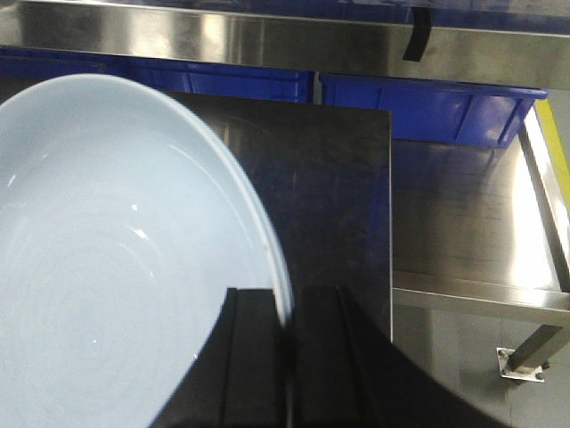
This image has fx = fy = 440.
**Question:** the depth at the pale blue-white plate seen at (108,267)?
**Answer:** around 0.16 m

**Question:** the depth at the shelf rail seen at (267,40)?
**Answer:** around 0.46 m

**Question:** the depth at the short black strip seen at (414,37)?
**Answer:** around 0.43 m

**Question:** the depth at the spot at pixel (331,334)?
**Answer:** around 0.09 m

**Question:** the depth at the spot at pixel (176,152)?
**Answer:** around 0.15 m

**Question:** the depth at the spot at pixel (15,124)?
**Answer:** around 0.16 m

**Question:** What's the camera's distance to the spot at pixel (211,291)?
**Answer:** around 0.15 m

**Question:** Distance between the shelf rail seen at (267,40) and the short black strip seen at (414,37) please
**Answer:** around 0.15 m

